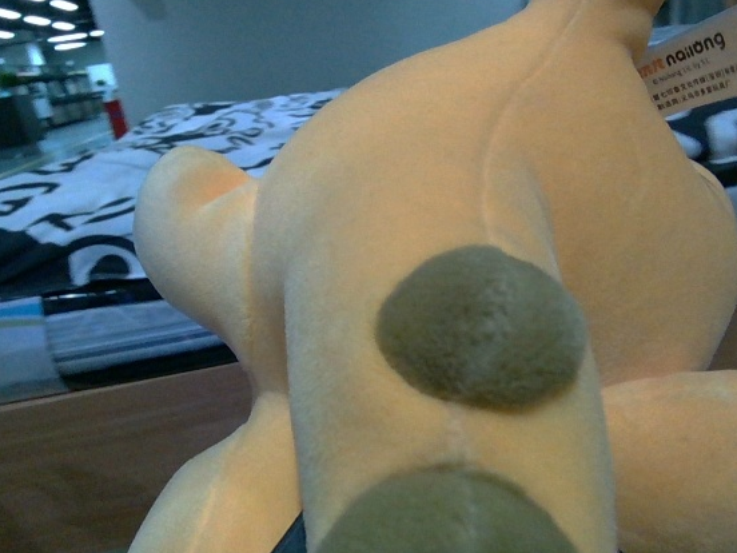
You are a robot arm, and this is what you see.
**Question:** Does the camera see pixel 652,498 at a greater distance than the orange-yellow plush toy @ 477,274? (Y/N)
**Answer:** Y.

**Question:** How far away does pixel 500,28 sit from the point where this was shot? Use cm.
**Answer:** 12.2

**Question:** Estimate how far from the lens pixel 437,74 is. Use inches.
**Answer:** 4.2

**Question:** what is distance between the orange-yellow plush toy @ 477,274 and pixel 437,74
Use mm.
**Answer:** 59

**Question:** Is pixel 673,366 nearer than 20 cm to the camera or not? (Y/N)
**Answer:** Y.

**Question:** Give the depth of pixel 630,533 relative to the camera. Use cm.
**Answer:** 10.0

